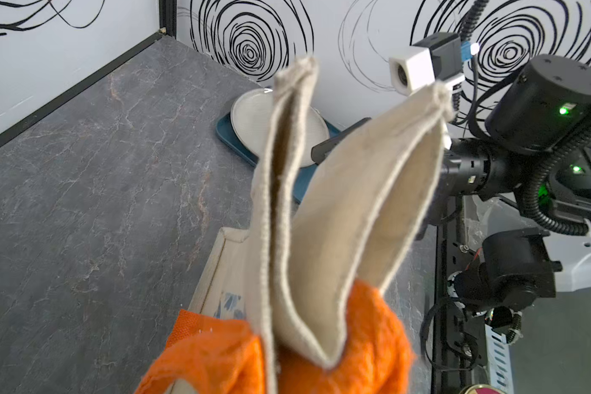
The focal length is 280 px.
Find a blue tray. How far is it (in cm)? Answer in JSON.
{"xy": [226, 134], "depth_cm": 54.1}
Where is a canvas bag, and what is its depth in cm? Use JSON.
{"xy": [260, 273], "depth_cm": 6.0}
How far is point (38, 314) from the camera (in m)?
0.326
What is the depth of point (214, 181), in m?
0.488
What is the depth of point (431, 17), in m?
0.507
